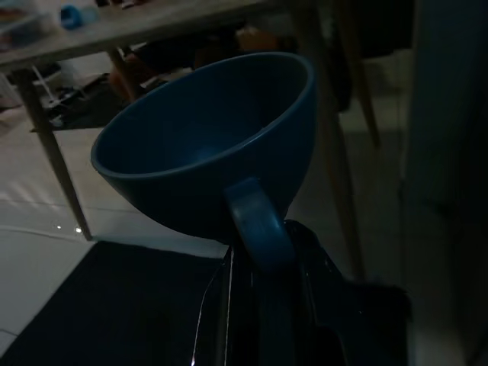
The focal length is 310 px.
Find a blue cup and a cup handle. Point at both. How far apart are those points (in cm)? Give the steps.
Blue cup: pixel (245, 120), depth: about 17.4 cm
Cup handle: pixel (258, 223), depth: about 7.8 cm
Difference across the image: about 4.4 cm
Depth difference = 17.4 - 7.8 = 9.6 cm
Total distance = sqrt(difference across the image^2 + depth difference^2) = sqrt(4.4^2 + 9.6^2) = 10.6 cm
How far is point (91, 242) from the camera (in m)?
1.225
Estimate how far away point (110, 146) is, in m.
0.139
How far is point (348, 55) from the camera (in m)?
0.930
